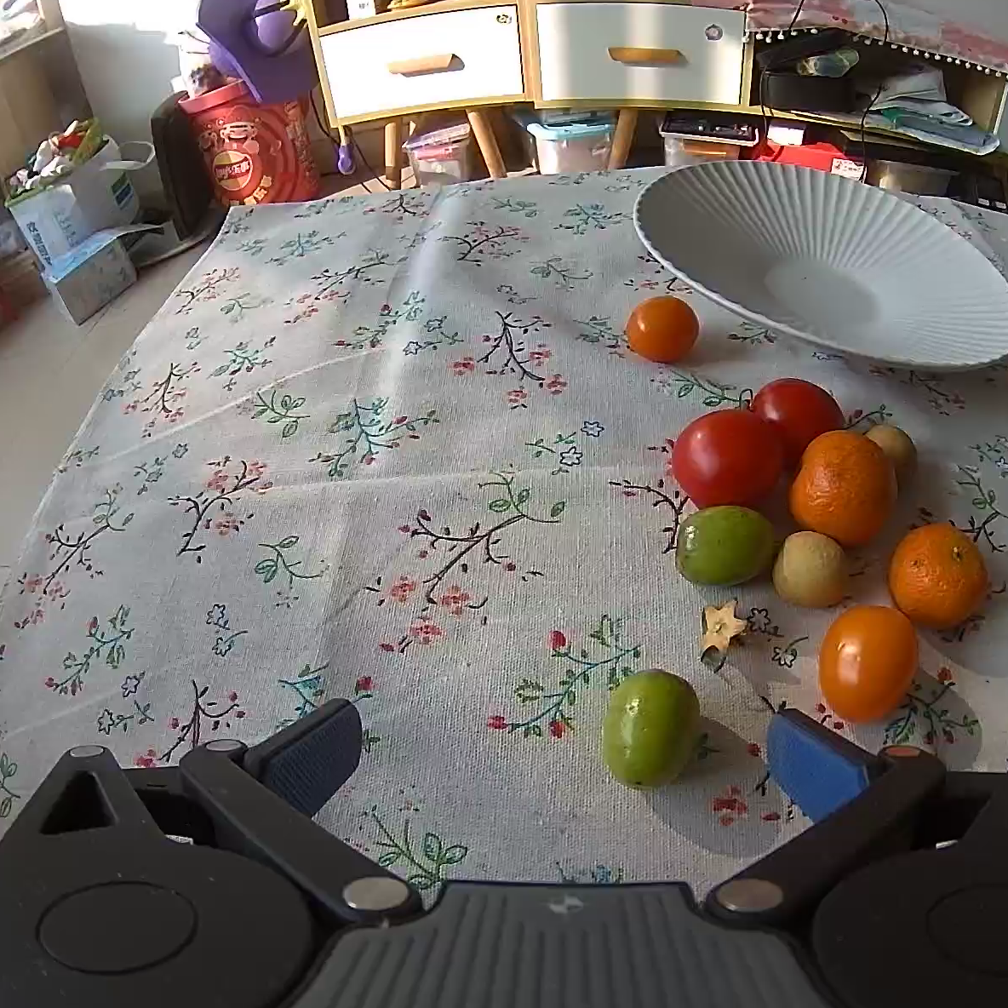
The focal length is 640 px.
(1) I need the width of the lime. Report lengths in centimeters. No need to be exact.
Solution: 3 centimeters
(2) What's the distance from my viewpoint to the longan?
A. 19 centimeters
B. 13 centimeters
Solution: A. 19 centimeters
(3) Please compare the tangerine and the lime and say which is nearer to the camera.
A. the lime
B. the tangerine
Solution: A. the lime
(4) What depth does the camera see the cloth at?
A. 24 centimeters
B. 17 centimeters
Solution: A. 24 centimeters
